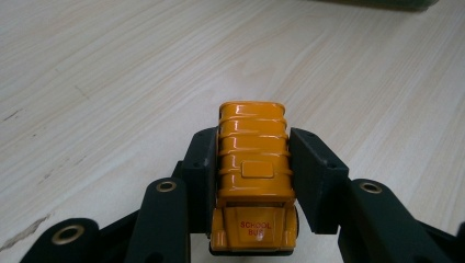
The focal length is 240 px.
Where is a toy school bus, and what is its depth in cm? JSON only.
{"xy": [253, 225], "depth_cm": 7.8}
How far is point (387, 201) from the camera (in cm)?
6.2
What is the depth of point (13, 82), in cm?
17.9
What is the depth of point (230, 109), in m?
0.095
